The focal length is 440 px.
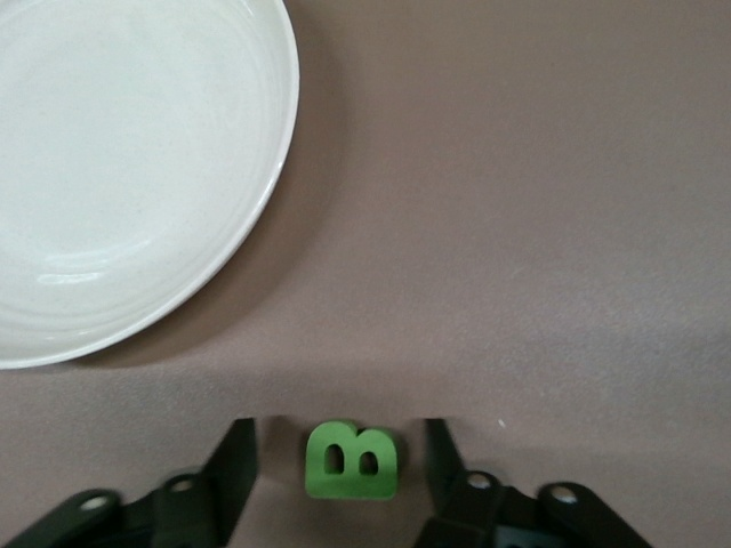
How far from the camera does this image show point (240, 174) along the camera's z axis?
0.570 feet

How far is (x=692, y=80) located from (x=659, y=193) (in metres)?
0.05

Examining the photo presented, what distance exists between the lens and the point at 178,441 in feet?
0.54

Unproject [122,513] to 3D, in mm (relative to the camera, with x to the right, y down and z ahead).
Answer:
(-60, 58, 107)

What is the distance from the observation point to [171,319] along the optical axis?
0.17m

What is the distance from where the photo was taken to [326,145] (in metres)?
0.18

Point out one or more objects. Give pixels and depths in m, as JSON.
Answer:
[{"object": "brown table", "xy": [514, 228], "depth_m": 0.169}]

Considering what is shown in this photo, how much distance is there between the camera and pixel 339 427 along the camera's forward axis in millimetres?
154

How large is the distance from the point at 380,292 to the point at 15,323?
0.14 meters

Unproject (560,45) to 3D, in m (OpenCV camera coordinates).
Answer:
(0.081, -0.097, 0.184)

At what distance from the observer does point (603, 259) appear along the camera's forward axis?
0.16 m

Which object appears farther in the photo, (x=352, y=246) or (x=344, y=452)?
(x=352, y=246)

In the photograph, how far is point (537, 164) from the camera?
17.4 centimetres

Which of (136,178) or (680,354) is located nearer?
(680,354)

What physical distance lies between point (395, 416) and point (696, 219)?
13.3 centimetres

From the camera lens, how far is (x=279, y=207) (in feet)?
0.59

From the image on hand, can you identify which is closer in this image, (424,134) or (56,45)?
(424,134)

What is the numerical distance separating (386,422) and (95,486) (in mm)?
112
